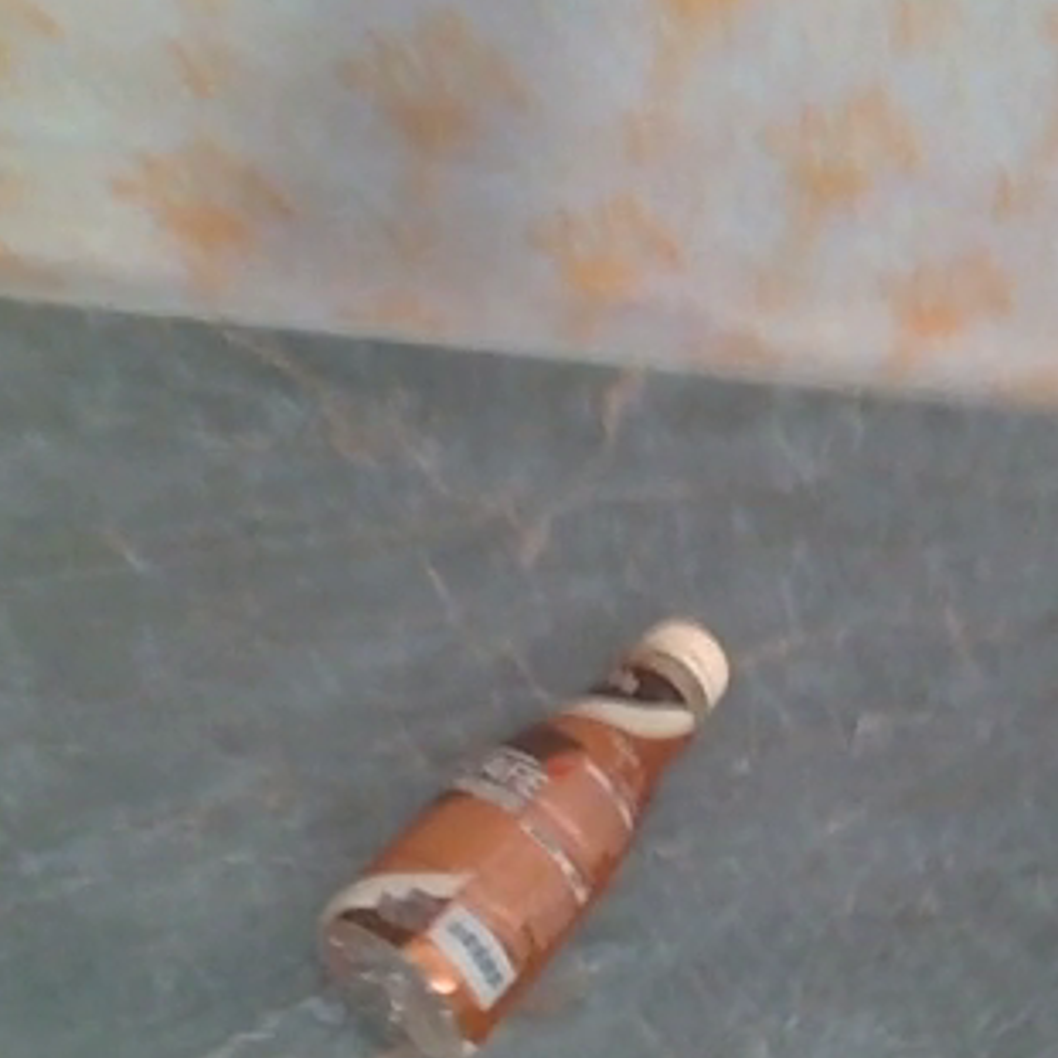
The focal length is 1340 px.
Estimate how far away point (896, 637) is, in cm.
50.9
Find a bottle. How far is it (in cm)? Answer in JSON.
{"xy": [467, 903], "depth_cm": 36.3}
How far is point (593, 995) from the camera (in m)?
0.426
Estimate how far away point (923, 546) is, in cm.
53.0
